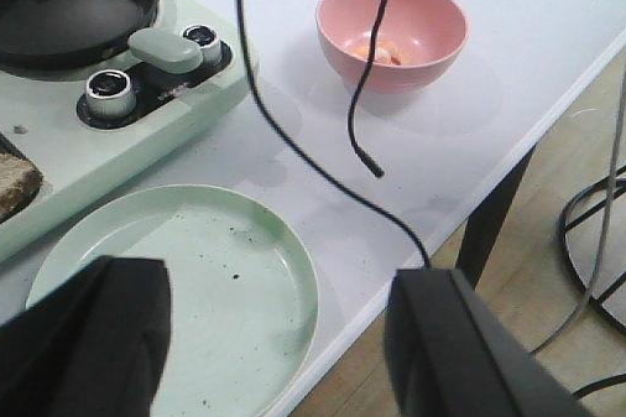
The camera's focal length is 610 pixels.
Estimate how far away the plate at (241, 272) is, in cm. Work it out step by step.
Physical size ≈ 17.9 cm
Edge pixels: (106, 204), (272, 402)
Size in pixels = sqrt((272 - 106)^2 + (402 - 204)^2) = 258 px
Depth = focal length * physical size / size in pixels = 610 * 17.9 / 258 = 42.3 cm
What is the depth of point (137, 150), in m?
0.433
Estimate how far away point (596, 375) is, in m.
1.262
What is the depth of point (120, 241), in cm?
43.4
